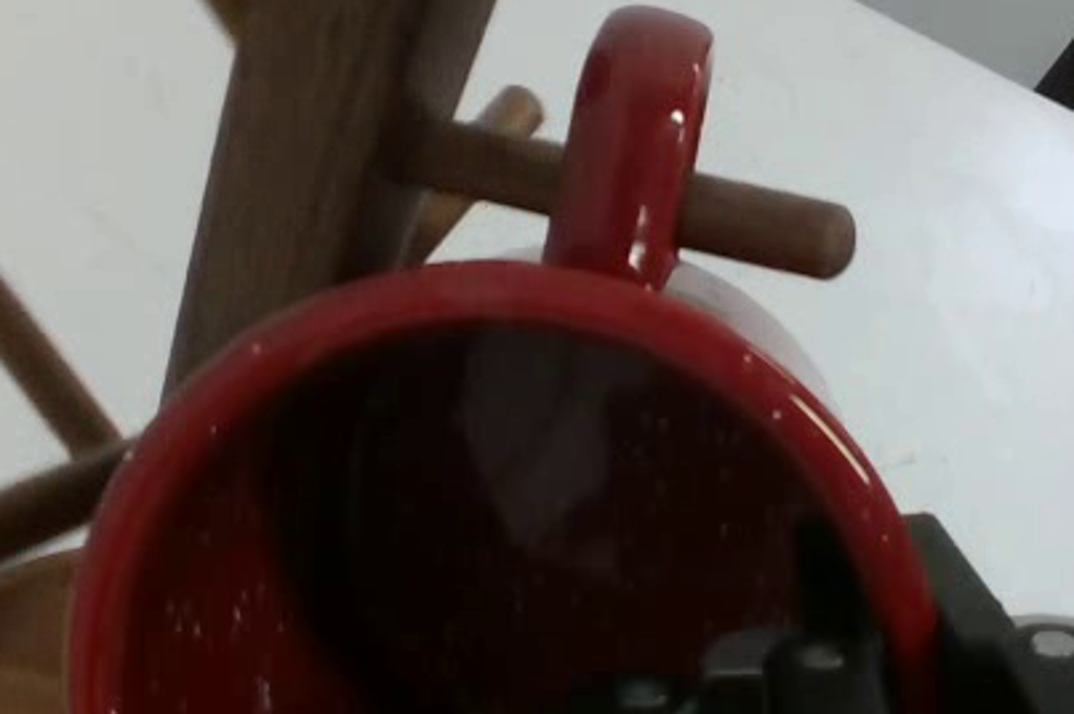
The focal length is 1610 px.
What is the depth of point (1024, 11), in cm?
112.7
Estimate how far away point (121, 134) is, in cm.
52.2
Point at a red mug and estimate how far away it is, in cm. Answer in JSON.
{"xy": [462, 491], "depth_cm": 23.6}
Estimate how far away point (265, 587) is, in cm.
21.9
